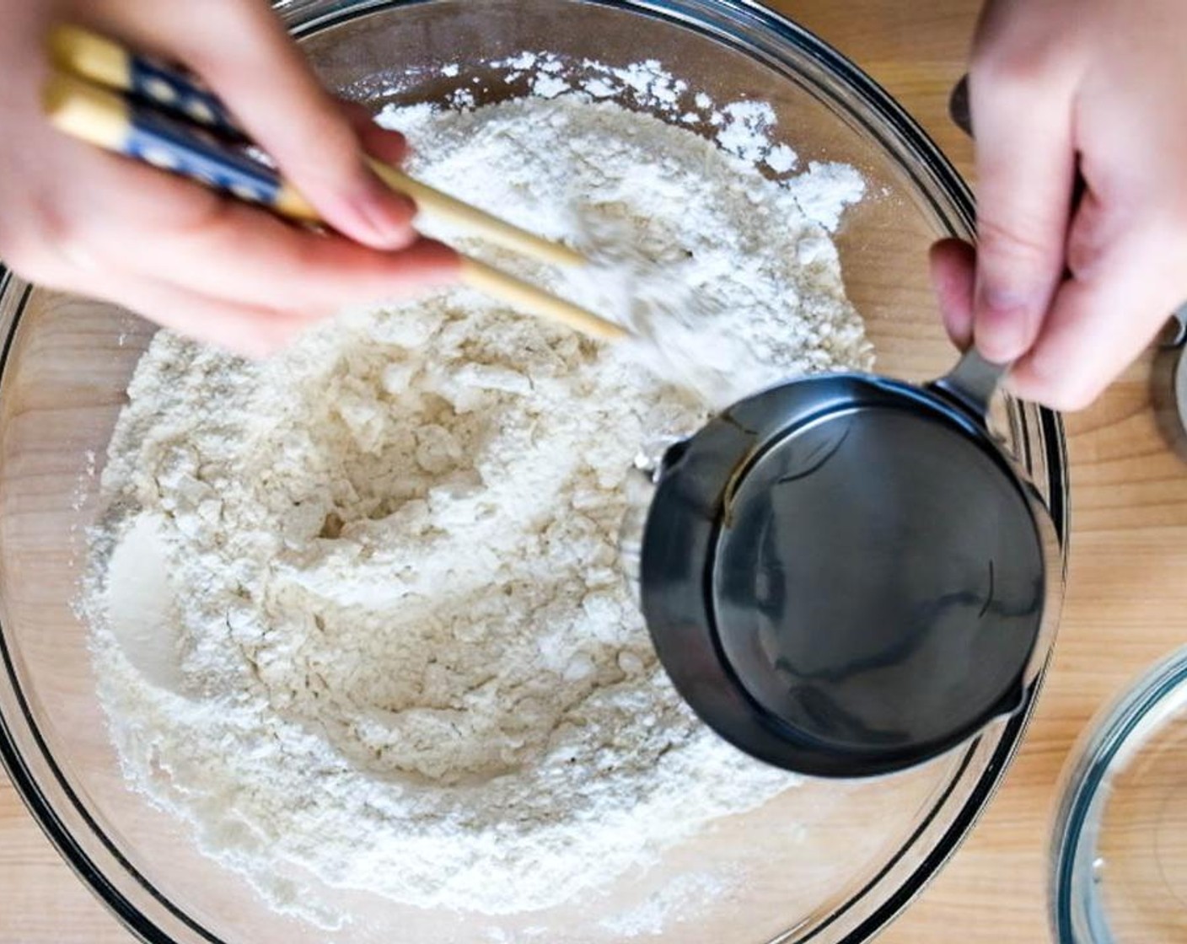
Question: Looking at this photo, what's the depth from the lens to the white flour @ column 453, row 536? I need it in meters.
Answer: about 0.472 meters

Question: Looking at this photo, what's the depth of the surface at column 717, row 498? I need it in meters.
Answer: about 0.449 meters

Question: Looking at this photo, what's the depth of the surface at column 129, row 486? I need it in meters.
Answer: about 0.478 meters

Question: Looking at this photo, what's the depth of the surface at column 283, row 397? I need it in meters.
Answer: about 0.480 meters

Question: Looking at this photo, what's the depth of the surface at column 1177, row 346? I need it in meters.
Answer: about 0.478 meters

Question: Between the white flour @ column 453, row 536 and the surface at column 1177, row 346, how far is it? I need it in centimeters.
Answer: about 18.2 centimeters

